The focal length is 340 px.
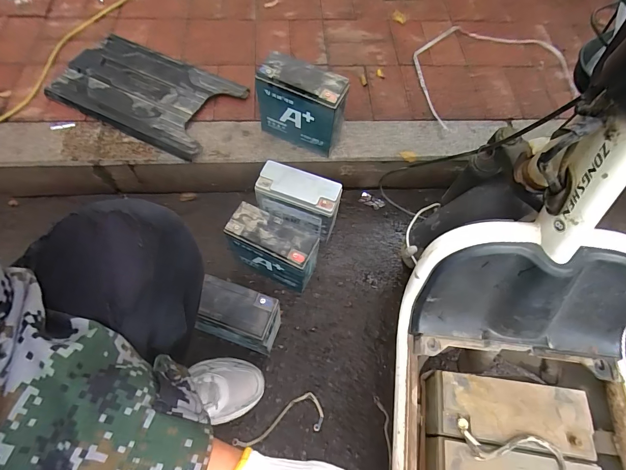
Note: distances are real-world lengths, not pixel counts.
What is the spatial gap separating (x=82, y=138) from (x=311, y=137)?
520 millimetres

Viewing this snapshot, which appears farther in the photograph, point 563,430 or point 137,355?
point 563,430

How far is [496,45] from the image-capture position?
98.3 cm

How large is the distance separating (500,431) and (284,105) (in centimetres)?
65.3

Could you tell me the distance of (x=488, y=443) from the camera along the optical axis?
407 mm

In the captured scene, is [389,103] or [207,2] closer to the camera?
[389,103]

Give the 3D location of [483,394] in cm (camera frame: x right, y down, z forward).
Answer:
(21.7, 20.2, 43.1)

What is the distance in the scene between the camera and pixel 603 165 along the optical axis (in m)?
0.27

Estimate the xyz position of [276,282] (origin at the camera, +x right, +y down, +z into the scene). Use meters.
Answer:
(-0.084, 0.109, 0.787)

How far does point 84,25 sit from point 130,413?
1.06 meters

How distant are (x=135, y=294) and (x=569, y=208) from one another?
15.18 inches

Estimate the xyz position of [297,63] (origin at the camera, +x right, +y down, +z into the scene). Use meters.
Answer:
(-0.031, -0.338, 0.668)

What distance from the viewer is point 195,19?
3.098 ft

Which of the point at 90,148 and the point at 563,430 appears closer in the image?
the point at 563,430

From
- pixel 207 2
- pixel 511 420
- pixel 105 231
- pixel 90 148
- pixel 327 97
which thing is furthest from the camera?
pixel 207 2

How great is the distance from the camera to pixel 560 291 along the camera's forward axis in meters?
0.36

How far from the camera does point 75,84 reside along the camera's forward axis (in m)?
0.80

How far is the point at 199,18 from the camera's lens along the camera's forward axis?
0.94 meters

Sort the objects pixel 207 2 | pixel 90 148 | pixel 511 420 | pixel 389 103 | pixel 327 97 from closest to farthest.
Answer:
1. pixel 511 420
2. pixel 327 97
3. pixel 90 148
4. pixel 389 103
5. pixel 207 2

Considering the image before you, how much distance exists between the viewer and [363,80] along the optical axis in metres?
0.91

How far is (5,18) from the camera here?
2.962ft

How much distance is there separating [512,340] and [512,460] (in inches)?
5.31

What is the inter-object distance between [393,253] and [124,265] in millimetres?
677
